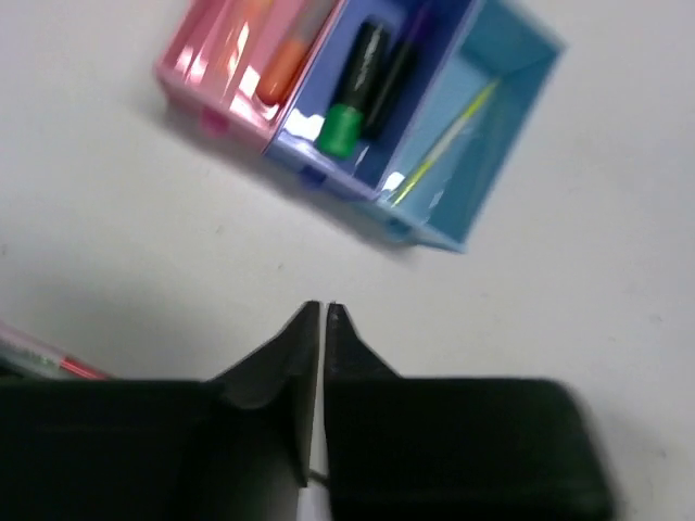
(1) please estimate depth for the point at column 647, row 335
Solution: About 457 millimetres
(2) Which of the two, the point at column 240, row 368 or the point at column 188, row 215, is further from the camera?
Solution: The point at column 188, row 215
(3) How far into the scene is the point at column 269, row 456, counting from the camera?
Solution: About 54 millimetres
(4) Check which of the point at column 16, row 237 and the point at column 503, row 241 is farther from the camera.
Solution: The point at column 503, row 241
